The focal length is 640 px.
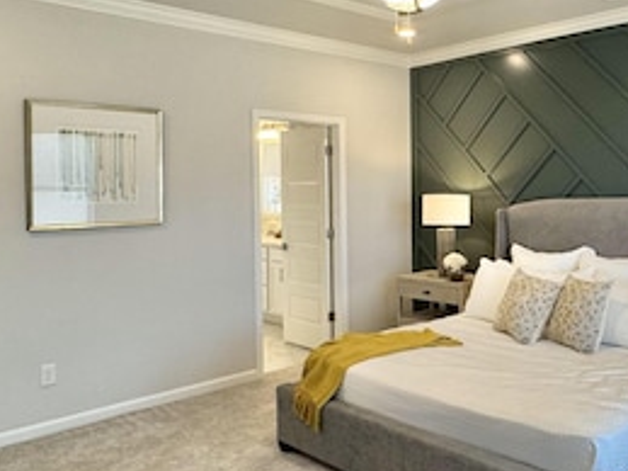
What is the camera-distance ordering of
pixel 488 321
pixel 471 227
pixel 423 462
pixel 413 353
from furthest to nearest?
pixel 471 227 > pixel 488 321 > pixel 413 353 > pixel 423 462

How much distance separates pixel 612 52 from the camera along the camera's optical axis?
13.6ft

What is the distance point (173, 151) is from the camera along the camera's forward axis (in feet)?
15.3

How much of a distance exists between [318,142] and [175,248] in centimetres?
159

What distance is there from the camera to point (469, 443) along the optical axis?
2.65 metres

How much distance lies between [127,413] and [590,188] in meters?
3.49

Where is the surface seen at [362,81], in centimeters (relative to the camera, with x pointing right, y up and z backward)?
(47, 135, -554)

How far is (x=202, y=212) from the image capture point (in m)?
4.81

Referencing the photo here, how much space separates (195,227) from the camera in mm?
4796

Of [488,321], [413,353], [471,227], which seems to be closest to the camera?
[413,353]

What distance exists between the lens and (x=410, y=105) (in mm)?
5899

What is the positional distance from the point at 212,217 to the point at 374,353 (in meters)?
1.92

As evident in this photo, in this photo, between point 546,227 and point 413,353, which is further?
point 546,227

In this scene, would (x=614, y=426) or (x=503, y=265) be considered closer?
(x=614, y=426)

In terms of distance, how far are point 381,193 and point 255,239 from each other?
133cm

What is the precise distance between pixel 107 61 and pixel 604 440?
3.69 metres

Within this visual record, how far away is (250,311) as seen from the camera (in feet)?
16.6

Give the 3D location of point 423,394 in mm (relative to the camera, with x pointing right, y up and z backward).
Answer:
(511, -702, -2850)

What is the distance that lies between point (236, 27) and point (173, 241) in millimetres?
1576

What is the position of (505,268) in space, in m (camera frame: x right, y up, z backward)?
(1.31, -0.22, -4.15)

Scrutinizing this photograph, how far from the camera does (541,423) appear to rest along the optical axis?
2375mm

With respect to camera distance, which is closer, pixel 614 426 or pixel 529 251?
pixel 614 426

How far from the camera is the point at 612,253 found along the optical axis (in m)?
4.09
